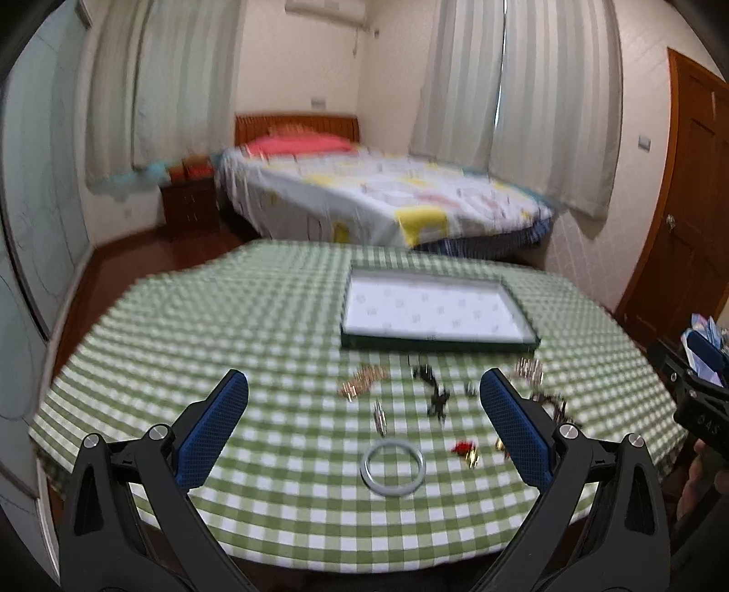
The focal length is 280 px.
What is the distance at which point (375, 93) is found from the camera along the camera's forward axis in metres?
2.390

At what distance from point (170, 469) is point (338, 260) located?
0.646 m

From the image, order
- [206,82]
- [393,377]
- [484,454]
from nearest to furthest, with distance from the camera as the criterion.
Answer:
1. [484,454]
2. [393,377]
3. [206,82]

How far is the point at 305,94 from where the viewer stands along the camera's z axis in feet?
7.335

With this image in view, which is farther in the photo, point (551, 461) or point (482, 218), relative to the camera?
point (482, 218)

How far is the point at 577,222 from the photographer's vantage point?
1.413 m

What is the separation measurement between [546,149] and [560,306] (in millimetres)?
1408

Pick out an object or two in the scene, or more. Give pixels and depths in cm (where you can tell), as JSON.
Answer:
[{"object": "green checked tablecloth", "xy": [228, 319], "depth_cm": 43.2}, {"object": "gold chain", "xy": [362, 379]}, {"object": "pale bangle", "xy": [393, 466]}, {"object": "white liner", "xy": [429, 307], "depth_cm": 51.0}]

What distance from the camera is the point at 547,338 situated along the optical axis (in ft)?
1.485

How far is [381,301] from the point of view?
0.513 metres

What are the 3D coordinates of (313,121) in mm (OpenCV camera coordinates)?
(-513, -1720, 2390)

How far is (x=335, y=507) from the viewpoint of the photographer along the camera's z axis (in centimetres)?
21.2

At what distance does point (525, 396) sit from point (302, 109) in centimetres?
292.0

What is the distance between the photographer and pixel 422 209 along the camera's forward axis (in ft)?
2.731

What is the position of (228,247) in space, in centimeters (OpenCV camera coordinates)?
(-95.3, -33.0, 179.5)

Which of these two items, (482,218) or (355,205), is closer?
(355,205)

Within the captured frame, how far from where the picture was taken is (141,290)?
0.466 meters

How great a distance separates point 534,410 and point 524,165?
1.977 m
